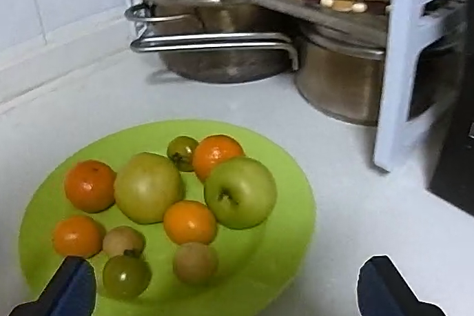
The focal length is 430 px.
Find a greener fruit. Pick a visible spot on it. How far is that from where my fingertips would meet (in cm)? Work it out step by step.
Where the fingertips would meet: at (230, 260), depth ≈ 12.9 cm
Greener fruit: at (241, 193), depth ≈ 27.8 cm
Ahead = object depth - fingertip depth = 27.8 - 12.9 = 14.9 cm
Right of the fingertips ≈ 0.9 cm
Down from the fingertips ≈ -0.3 cm
Straight-line distance = sqrt(ahead^2 + right^2 + down^2) = sqrt(14.9^2 + 0.9^2 + (-0.3)^2) = 14.9 cm
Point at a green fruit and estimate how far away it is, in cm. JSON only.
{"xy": [126, 277], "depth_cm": 24.9}
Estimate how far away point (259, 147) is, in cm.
35.2
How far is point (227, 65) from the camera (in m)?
0.460
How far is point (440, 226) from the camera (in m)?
0.289
